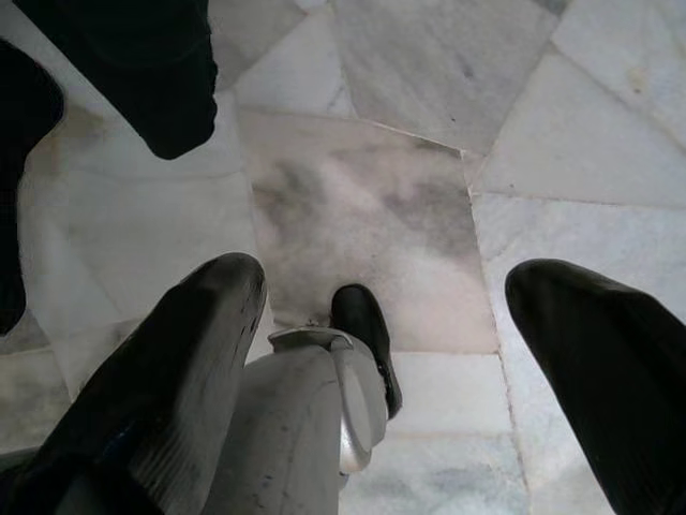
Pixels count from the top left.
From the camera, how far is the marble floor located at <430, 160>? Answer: 627mm.
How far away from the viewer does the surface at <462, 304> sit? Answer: 619mm.
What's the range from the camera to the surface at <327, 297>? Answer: 634mm.
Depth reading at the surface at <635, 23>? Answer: 619mm.
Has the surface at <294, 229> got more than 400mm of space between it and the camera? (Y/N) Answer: Y.
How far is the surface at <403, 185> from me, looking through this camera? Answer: 629mm.
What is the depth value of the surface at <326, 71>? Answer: 642mm.
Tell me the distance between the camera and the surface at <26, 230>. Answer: 671mm.
